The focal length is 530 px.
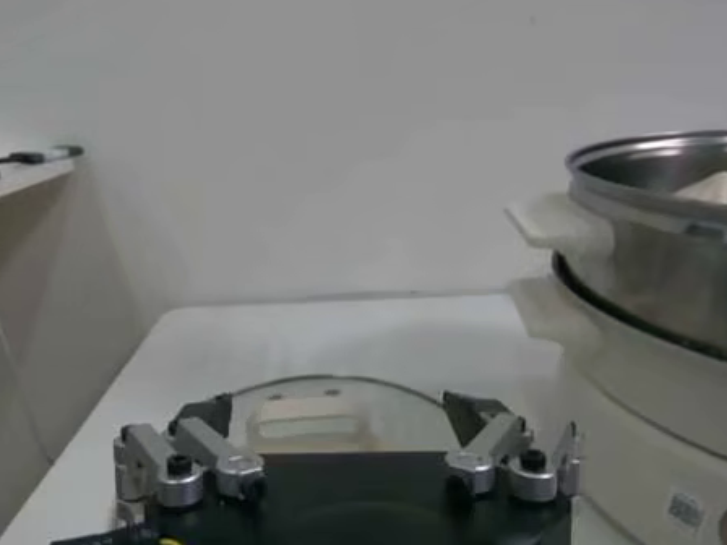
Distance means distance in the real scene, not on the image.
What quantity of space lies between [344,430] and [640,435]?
0.594ft

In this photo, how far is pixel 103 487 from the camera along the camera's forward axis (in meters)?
0.387

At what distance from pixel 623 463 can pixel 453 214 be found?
1.324 ft

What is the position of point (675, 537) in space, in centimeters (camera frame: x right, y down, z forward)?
(16.9, 14.5, 30.5)

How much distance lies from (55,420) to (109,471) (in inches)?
18.54

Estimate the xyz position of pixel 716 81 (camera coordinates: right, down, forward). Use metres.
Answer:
(0.392, -0.213, 0.634)

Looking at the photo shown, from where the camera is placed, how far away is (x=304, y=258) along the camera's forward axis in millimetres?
699

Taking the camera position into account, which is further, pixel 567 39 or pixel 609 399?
pixel 567 39

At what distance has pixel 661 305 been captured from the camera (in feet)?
0.933

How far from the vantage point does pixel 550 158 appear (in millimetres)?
662

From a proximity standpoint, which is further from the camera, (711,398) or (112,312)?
(112,312)

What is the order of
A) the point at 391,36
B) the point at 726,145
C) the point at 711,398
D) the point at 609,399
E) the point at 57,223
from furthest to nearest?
the point at 57,223
the point at 391,36
the point at 726,145
the point at 609,399
the point at 711,398

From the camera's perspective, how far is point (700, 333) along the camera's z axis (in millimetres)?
270

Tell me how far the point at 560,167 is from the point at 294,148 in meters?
0.322

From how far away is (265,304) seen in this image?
0.718 metres

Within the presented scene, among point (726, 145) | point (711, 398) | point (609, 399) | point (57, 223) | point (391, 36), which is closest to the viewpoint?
point (711, 398)

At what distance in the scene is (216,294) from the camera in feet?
2.337

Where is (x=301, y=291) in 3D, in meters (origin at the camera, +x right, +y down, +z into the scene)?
(-0.086, 0.025, 0.714)

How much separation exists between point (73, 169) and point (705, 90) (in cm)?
75.7

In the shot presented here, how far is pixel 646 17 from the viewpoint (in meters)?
0.607

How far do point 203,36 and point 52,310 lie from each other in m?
0.430

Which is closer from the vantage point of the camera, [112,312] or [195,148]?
[195,148]

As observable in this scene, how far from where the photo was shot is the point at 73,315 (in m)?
0.718
